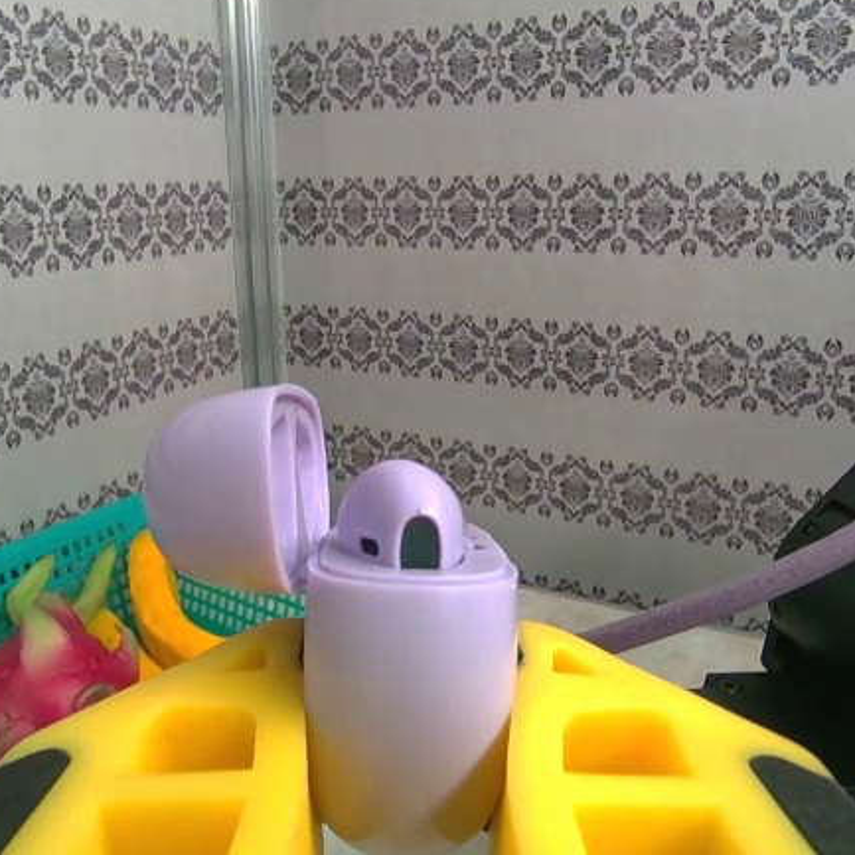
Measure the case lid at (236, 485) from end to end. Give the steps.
Actual size ~ 2.0 cm
Edges: (236, 391), (236, 587)
Size in the image = 587 - 391 = 196 px
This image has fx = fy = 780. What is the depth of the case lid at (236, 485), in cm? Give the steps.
Distance from the camera = focal length * actual size / size in the image = 780 * 2.0 / 196 = 8.0 cm
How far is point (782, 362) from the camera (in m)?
0.654
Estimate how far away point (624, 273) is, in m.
0.694
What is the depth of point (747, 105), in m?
0.619
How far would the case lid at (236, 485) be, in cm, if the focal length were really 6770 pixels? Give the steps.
Distance from the camera = focal length * actual size / size in the image = 6770 * 2.0 / 196 = 69.1 cm
